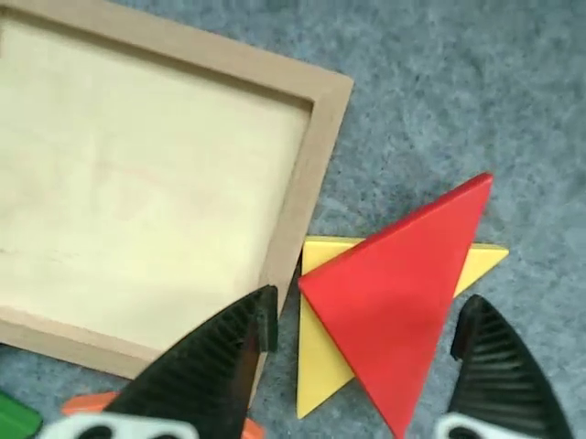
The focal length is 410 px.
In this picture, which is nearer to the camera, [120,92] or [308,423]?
[120,92]

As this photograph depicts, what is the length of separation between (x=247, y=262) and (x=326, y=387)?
2.10 inches

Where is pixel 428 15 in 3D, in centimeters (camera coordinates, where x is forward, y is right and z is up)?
(13.0, 3.9, 6.4)

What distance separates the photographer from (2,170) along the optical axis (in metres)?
0.139

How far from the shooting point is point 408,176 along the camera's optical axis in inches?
5.52

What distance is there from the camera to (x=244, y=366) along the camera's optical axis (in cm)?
9.8

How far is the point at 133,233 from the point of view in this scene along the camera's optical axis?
0.144 metres

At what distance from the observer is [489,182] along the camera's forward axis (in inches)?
4.84

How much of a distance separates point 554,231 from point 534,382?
0.077 metres

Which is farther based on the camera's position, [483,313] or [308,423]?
[308,423]

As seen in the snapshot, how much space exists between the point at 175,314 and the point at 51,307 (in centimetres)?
4.4

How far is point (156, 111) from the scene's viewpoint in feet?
0.444

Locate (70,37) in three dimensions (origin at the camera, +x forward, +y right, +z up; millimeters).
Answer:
(131, -74, 58)

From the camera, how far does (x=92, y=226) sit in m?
0.143

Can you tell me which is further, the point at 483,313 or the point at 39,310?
the point at 39,310

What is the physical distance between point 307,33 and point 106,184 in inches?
3.28

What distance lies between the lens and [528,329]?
15.1cm

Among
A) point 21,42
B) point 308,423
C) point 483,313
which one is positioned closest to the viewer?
point 483,313

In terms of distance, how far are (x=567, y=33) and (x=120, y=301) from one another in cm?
17.4

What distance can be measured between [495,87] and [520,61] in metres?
0.011

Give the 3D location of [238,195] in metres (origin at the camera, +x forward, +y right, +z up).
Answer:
(0.140, -0.023, 0.008)

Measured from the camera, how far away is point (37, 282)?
0.483 ft

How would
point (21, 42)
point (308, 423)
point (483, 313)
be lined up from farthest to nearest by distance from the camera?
point (308, 423) → point (21, 42) → point (483, 313)
